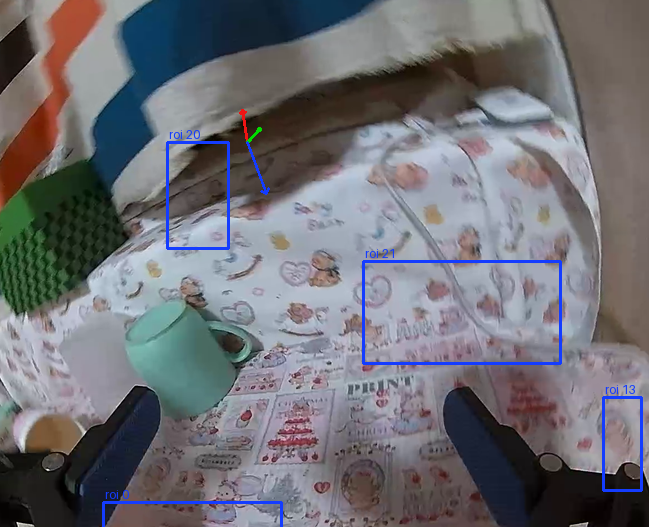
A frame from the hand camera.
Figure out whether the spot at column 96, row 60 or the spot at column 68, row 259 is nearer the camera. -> Closer: the spot at column 96, row 60
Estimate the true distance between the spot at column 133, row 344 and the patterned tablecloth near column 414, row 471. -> approx 25.2cm
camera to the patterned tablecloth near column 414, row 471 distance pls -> Estimated at 17.7cm.
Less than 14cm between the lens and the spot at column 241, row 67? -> No
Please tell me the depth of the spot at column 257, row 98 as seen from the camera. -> 20.9cm or so.
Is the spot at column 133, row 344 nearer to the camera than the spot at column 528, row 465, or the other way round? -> The spot at column 528, row 465 is closer to the camera.
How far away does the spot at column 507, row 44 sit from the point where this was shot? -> Close to 26.7cm.
